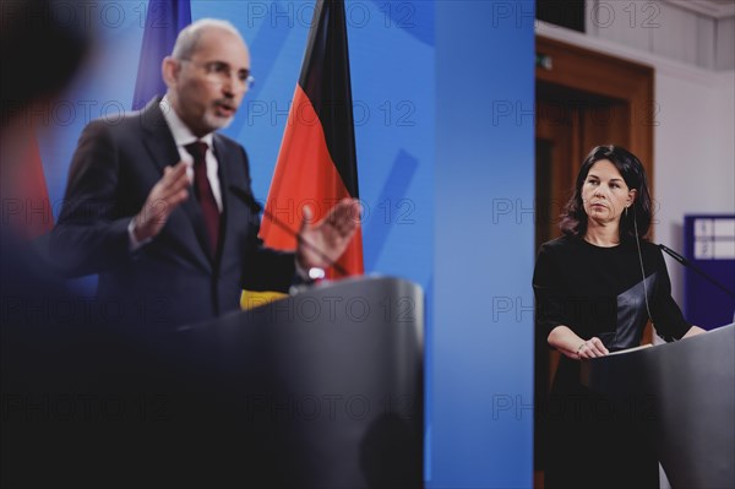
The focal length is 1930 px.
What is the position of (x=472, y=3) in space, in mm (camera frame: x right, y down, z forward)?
(330, -760, 6070)

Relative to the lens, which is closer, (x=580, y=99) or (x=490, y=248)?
(x=490, y=248)

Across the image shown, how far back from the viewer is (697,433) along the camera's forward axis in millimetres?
4184

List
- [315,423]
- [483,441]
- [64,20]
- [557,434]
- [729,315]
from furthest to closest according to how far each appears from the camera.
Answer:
[729,315], [483,441], [557,434], [64,20], [315,423]

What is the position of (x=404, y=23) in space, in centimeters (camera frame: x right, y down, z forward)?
(11, -64, 561)

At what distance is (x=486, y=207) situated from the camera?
6176 millimetres

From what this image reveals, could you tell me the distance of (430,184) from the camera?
5781 millimetres

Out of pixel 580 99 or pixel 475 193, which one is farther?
pixel 580 99

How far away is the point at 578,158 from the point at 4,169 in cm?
603

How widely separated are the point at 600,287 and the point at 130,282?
5.63ft

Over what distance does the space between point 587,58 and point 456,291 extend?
341cm

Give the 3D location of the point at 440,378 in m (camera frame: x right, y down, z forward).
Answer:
(0.22, 0.41, 5.88)

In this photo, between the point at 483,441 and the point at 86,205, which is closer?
the point at 86,205

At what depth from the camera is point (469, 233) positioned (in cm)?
604

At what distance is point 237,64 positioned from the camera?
168 inches

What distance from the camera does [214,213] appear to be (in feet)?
13.5

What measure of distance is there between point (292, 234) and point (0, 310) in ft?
2.14

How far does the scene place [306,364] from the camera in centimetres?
353

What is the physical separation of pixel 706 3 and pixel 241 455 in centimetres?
728

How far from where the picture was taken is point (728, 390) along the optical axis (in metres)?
4.14

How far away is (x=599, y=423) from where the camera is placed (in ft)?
16.5

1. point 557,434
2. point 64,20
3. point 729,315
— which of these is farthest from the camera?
point 729,315
